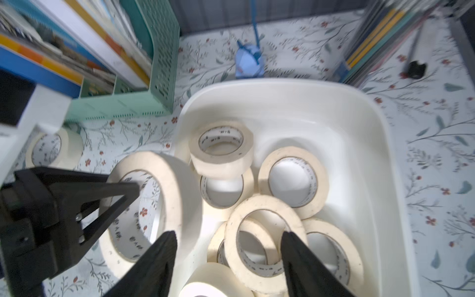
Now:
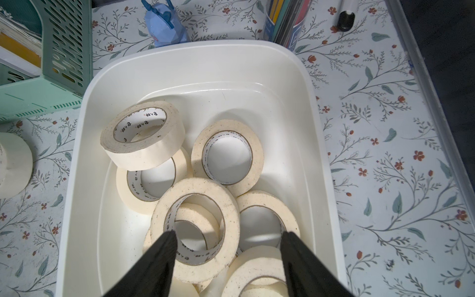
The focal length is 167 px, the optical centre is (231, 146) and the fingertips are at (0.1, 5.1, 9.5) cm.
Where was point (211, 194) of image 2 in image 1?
[283, 214]
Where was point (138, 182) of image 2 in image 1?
[204, 189]
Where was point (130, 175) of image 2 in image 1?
[202, 181]
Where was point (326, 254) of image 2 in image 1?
out of view
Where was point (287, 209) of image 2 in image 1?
[351, 243]
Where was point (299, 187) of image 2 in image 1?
[362, 223]
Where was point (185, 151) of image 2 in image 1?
[252, 169]
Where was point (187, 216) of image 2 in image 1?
[251, 228]
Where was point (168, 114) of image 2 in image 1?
[245, 135]
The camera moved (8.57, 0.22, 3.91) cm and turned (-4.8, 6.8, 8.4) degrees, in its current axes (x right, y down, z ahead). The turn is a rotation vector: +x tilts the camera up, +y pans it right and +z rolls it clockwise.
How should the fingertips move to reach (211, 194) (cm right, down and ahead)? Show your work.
Same point in image 1: (283, 214)
Lens distortion: small
Corrected for the turn = (283, 214) rotated by (4.8, -6.8, -8.4) degrees = (269, 190)
Shift in x = 269 − 211 = 58 px
Pixels from centre = 269 − 231 = 38 px
Depth = (focal length × move right − pixels from centre × move ahead) / shift = (167 × 8.57 − 38 × 3.91) / 58 = (1431.19 − 148.58) / 58 = 1282.61 / 58 = 22.1 cm
Right of the camera ≈ -2.6 cm
Down from the camera ≈ 6.0 cm
Offset = (right, down, depth) − fingertips = (-2.6, 6.0, 22.1) − (0.1, 5.1, 9.5) = (-2.7, 0.9, 12.6) cm
Between the fingers? no
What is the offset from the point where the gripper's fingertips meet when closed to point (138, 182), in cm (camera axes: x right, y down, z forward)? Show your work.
Same point in image 1: (204, 189)
Lens distortion: small
Corrected for the turn = (204, 189) rotated by (4.8, -6.8, -8.4) degrees = (190, 180)
Shift in x = 190 − 138 = 52 px
Pixels from centre = 190 − 231 = -41 px
Depth = (focal length × move right − pixels from centre × move ahead) / shift = (167 × 8.57 − (-41) × 3.91) / 52 = (1431.19 − (-160.31)) / 52 = 1591.5 / 52 = 30.6 cm
Right of the camera ≈ -17.1 cm
Down from the camera ≈ 6.2 cm
Offset = (right, down, depth) − fingertips = (-17.1, 6.2, 30.6) − (0.1, 5.1, 9.5) = (-17.2, 1.1, 21.1) cm
Between the fingers? no
